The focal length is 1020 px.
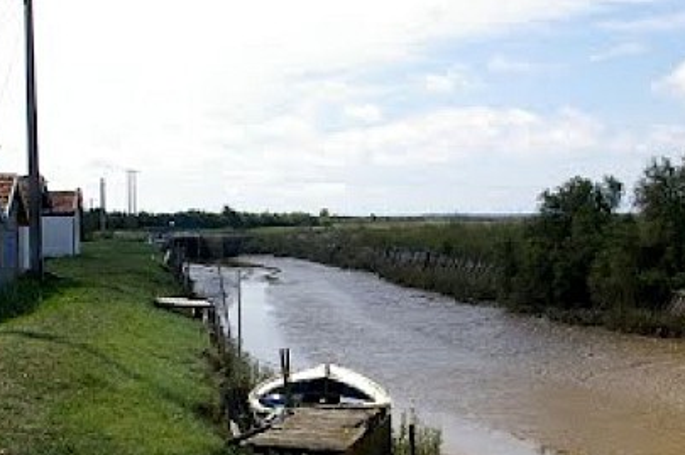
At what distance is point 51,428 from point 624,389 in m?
18.0

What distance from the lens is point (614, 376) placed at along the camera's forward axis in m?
27.8

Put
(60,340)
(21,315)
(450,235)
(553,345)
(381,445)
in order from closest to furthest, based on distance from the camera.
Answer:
(381,445) → (60,340) → (21,315) → (553,345) → (450,235)

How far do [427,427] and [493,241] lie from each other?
35.6 meters

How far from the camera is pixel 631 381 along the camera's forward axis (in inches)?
1063

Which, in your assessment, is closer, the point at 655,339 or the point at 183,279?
the point at 655,339

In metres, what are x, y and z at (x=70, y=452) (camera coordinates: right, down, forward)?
(-2.82, 2.33, 10.33)

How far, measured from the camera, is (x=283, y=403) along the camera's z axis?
55.3ft

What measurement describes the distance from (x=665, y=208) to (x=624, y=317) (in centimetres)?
524

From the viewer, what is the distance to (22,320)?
67.0 feet

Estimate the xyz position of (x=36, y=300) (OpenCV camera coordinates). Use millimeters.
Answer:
(-7491, 1776, 24518)

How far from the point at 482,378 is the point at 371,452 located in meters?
15.2

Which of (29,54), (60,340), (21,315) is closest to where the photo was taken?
(60,340)

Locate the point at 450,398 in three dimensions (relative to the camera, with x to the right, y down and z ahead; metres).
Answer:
(2.56, 4.05, 24.12)

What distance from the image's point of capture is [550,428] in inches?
827

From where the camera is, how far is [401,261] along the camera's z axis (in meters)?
67.1

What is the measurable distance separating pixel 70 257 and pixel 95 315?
25.3m

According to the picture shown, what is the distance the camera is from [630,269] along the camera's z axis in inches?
1530

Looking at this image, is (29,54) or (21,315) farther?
(29,54)

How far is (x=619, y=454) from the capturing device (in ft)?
61.8

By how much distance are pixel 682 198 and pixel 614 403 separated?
695 inches

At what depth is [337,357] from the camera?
30.1 metres

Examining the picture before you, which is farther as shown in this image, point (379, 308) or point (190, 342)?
point (379, 308)
